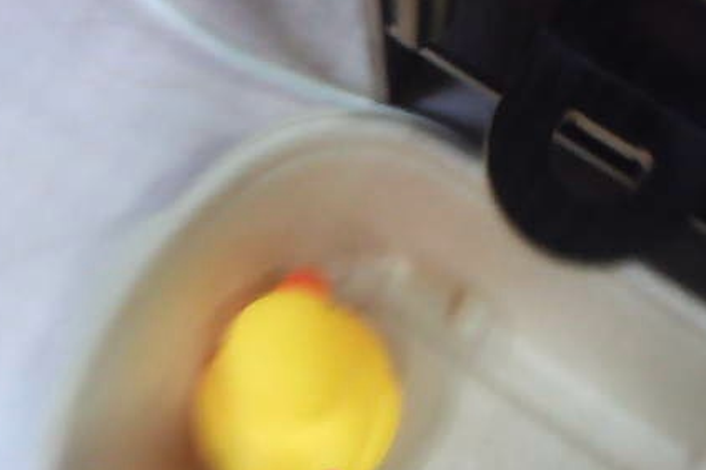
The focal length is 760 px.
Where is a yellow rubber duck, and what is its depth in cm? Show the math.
Pixel: (298, 394)
Edges: (207, 464), (380, 340)
Span in pixels = sqrt((380 - 207)^2 + (464 - 340)^2) = 213 px
True span ≈ 4.8 cm
Distance = focal length * true span / span in pixels = 760 * 4.8 / 213 = 17.1 cm
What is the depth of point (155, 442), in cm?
16.1
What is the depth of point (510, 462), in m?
0.192
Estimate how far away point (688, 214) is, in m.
0.123
